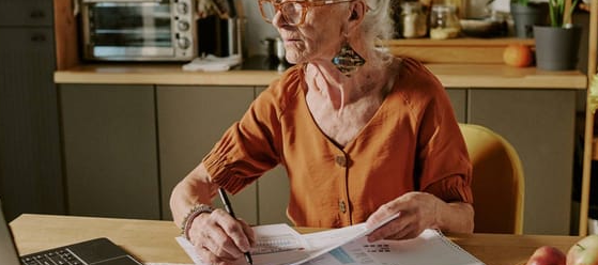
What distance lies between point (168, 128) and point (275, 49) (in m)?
0.54

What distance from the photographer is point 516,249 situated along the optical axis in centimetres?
142

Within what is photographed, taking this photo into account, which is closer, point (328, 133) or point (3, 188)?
point (328, 133)

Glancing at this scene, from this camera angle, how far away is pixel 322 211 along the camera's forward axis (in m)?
1.73

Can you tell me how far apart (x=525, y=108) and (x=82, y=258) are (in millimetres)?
1955

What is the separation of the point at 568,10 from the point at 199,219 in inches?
86.7

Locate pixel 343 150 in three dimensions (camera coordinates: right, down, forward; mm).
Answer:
(95, 37, 1694)

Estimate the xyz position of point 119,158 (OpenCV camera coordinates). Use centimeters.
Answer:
(-72, 10, 324)

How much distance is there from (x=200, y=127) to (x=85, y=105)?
18.4 inches

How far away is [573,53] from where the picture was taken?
294 cm

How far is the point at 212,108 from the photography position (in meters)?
3.12

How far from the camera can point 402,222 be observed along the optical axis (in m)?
1.40

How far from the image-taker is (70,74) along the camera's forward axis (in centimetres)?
314

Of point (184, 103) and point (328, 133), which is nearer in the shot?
point (328, 133)

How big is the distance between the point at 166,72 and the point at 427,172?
1.69 m

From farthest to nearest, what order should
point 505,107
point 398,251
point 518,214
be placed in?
point 505,107 → point 518,214 → point 398,251

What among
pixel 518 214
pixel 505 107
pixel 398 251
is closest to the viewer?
pixel 398 251

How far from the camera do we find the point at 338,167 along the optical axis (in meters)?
1.70

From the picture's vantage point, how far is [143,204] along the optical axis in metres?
3.26

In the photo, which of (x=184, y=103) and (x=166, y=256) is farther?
(x=184, y=103)

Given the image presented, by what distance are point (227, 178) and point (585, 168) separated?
1.70 meters

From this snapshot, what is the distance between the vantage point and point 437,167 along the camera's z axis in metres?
1.65

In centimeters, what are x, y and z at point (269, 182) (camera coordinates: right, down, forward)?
(-12, 19, 314)
